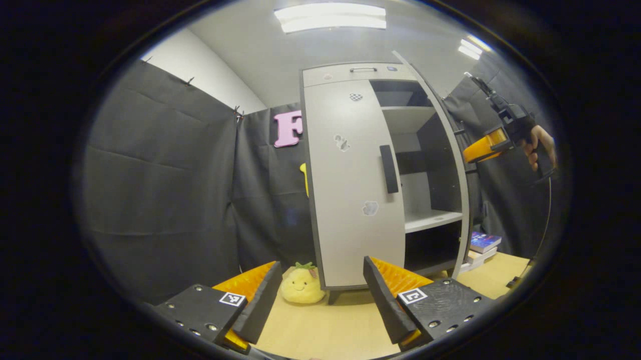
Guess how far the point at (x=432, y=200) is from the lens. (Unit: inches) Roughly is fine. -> Maybe 26 inches.
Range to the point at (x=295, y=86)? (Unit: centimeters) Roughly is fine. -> It's 210 centimeters away.
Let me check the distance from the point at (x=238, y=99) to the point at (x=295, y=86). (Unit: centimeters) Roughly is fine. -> Around 97 centimeters, point to point.
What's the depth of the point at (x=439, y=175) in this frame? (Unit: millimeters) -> It's roughly 576 millimeters from the lens.
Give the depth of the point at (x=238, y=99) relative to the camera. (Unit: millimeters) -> 1630 millimeters from the camera.
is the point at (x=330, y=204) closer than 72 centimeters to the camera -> yes
